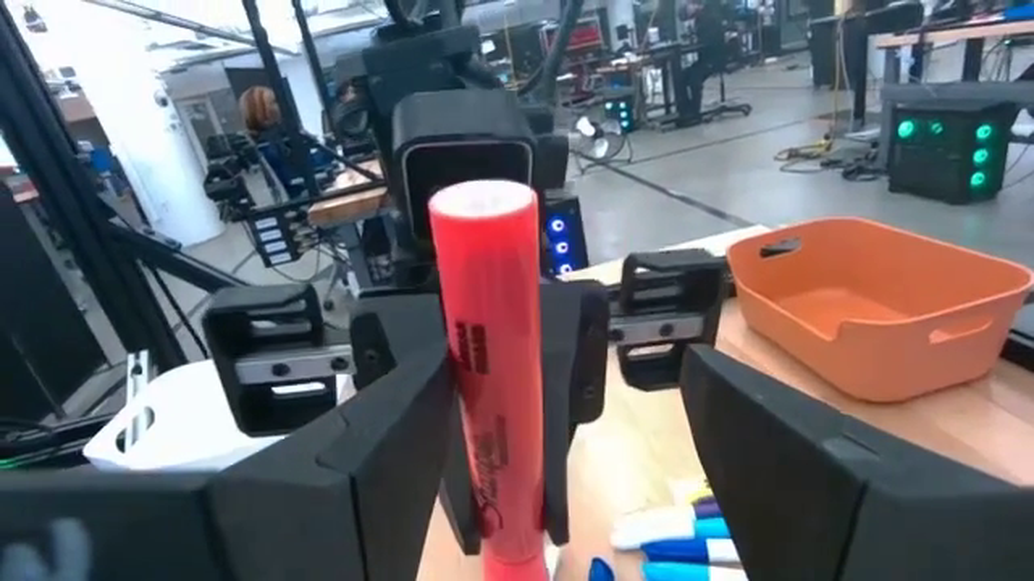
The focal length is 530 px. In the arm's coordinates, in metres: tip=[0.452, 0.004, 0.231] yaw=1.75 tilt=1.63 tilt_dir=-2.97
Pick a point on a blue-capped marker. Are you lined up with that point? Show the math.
Blue-capped marker: pixel (705, 551)
Spot straight below the gripper: (562, 379)
Error right in the image: about 0.062 m
Error up in the image: about 0.150 m (measured in the arm's xy plane; from this camera angle, the point appears below the landing spot)
Image right, in the arm's axes = (cos(yaw), sin(yaw)) = (cos(1.75), sin(1.75)) = (-0.178, 0.984)
Image up, in the arm's axes = (-sin(yaw), cos(yaw)) = (-0.984, -0.178)
Move = error right * image right + error up * image up = 0.062 * (-0.178, 0.984) + 0.150 * (-0.984, -0.178) = (-0.159, 0.034) m
Target = tip + move = (0.452, 0.004) + (-0.159, 0.034) = (0.293, 0.038) m
Length of the move = sqrt((-0.159)^2 + 0.034^2) = 0.163 m
Lined up (within 0.02 m)? 0.163 >= 0.02, so no
